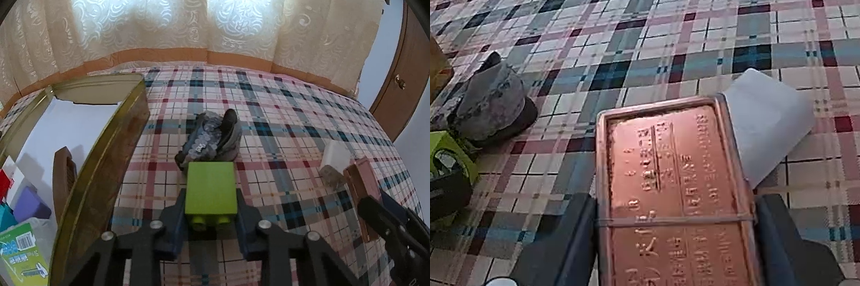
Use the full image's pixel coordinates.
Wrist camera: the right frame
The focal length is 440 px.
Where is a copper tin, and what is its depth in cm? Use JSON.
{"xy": [679, 220], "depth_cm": 11.0}
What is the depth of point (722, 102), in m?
0.134
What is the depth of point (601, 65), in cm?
26.7
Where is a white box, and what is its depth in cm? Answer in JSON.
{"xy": [773, 120], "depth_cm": 16.9}
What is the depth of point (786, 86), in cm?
18.1
